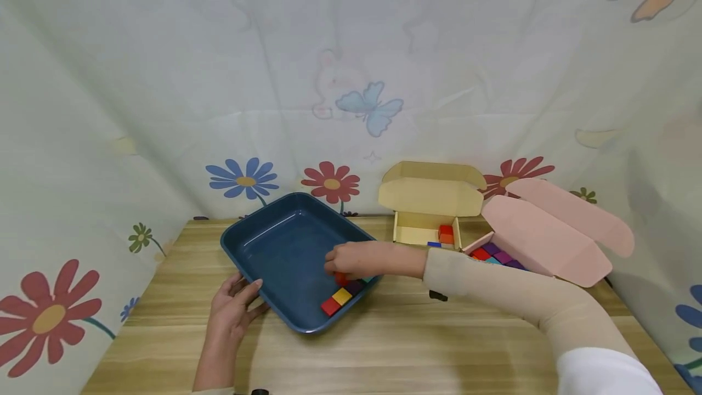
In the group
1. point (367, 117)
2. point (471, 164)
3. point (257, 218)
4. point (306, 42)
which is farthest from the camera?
point (257, 218)

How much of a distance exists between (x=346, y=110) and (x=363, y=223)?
1.120ft

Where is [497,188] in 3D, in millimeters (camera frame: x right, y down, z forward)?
(339, -28, 649)

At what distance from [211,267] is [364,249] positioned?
1.360ft

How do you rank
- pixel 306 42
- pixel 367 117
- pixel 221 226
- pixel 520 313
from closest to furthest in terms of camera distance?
1. pixel 520 313
2. pixel 306 42
3. pixel 367 117
4. pixel 221 226

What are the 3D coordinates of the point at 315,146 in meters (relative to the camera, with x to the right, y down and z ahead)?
(-0.092, -0.128, 0.595)

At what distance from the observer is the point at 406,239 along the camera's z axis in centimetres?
68.1

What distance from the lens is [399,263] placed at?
1.348ft

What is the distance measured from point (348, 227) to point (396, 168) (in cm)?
19.2

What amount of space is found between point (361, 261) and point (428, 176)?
0.293m

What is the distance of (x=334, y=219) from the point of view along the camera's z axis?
0.664 m

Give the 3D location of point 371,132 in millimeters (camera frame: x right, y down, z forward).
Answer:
(30, -150, 553)

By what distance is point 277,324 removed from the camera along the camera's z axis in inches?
20.69

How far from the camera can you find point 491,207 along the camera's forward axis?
61.0 cm

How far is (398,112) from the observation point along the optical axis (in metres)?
0.512

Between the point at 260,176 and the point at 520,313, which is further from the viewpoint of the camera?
the point at 260,176

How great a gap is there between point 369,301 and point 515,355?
277 mm

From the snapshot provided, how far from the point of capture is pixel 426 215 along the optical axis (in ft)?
2.203

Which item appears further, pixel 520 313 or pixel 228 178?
pixel 228 178

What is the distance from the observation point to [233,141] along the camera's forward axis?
0.550m

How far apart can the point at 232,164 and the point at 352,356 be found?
48.8 cm

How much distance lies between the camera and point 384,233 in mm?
698
